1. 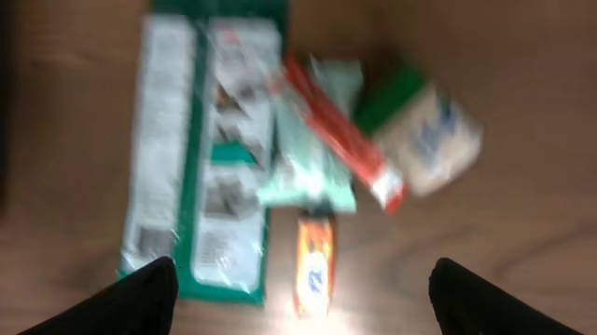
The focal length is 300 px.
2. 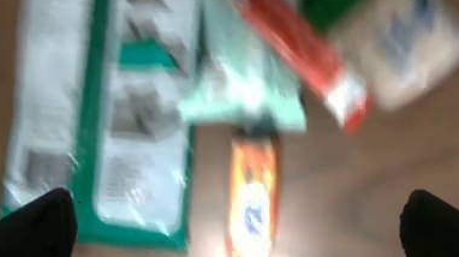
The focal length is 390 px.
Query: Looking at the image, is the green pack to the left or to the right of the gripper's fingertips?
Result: Left.
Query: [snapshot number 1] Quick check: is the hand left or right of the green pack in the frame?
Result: Right.
